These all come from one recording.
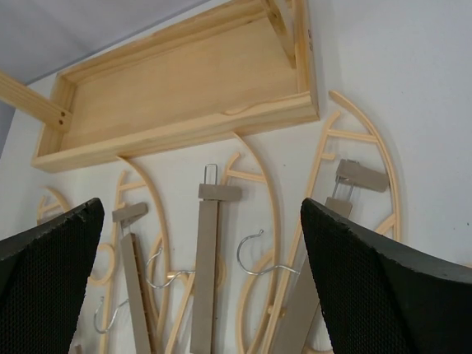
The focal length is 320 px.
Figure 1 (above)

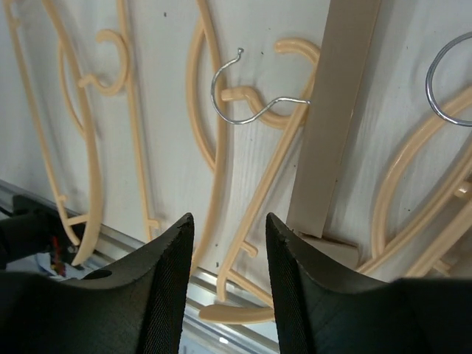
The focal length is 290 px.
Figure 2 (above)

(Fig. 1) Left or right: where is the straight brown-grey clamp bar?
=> left
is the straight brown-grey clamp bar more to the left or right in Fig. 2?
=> right
